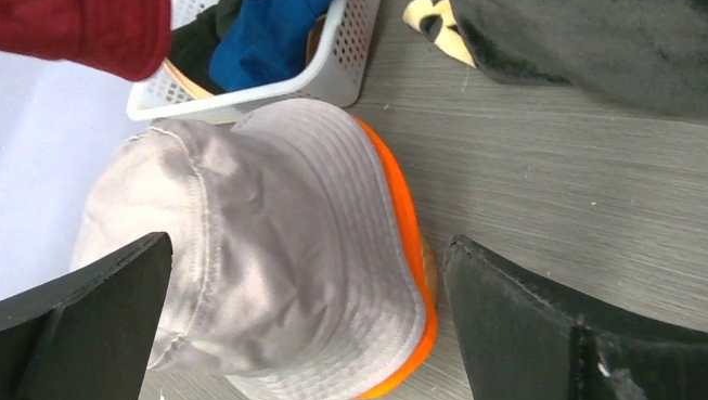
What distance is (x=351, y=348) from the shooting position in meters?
0.277

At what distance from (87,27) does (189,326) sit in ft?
0.635

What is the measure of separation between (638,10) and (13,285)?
900 mm

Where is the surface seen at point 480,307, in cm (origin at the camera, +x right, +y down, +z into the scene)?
(3.1, 2.7, 12.0)

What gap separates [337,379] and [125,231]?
15.6 centimetres

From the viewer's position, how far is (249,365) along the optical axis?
0.252 metres

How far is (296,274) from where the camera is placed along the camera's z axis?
0.795 feet

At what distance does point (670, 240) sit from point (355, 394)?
220mm

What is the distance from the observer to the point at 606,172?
13.53 inches

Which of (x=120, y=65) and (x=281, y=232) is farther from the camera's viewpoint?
(x=120, y=65)

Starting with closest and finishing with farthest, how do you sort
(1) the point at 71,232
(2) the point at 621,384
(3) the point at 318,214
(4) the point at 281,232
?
(2) the point at 621,384, (4) the point at 281,232, (3) the point at 318,214, (1) the point at 71,232

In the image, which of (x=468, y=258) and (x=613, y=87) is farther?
(x=613, y=87)

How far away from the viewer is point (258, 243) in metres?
0.230

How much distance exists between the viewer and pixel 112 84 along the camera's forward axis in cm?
78.1

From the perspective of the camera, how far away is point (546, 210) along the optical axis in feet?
1.175

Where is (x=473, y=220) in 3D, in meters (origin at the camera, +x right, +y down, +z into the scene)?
(0.095, 0.016, 0.388)

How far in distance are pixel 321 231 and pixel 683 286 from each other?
0.222 meters

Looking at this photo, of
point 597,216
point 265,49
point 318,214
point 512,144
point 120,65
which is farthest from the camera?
point 265,49

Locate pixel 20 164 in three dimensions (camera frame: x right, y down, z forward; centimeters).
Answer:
(-53.7, -5.7, 70.3)

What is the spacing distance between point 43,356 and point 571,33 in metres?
0.304

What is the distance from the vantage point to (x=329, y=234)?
26.4cm

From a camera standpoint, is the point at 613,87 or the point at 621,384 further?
the point at 613,87

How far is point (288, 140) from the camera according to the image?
11.85 inches
